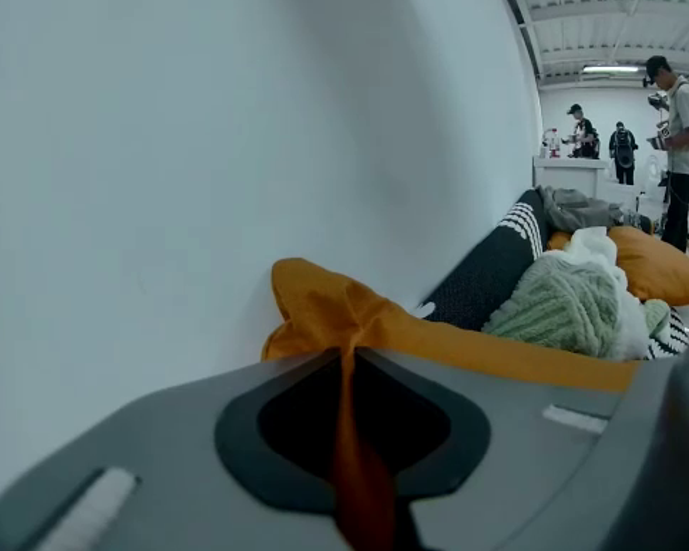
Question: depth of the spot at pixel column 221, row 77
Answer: 0.075 m

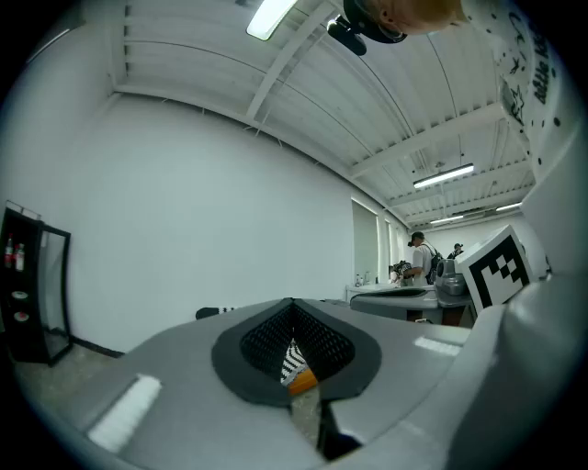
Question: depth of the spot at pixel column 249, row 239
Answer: 1.313 m

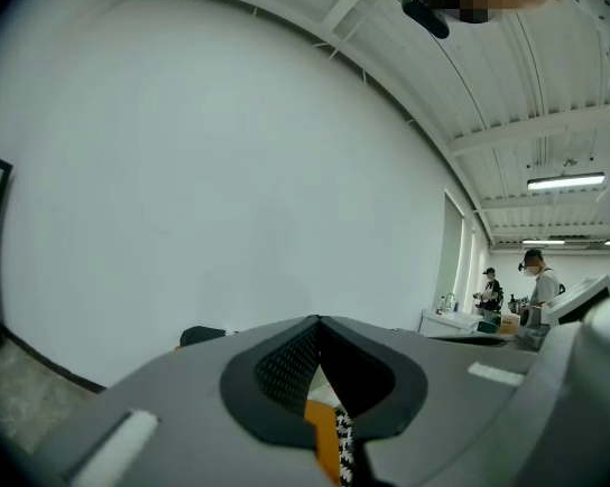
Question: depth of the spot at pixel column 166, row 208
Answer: 0.599 m

